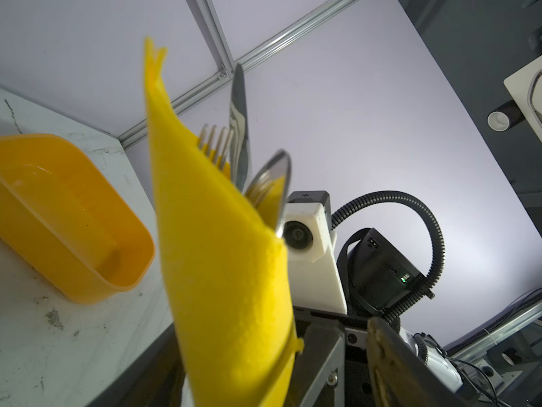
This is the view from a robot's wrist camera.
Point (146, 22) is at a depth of 47.9 centimetres.
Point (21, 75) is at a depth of 44.1 centimetres.
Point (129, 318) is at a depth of 41.0 centimetres.
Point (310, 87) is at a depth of 70.3 centimetres.
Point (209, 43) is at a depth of 60.3 centimetres.
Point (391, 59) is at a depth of 67.9 centimetres.
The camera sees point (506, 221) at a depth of 64.3 centimetres.
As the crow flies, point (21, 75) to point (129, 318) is 46.1 centimetres.
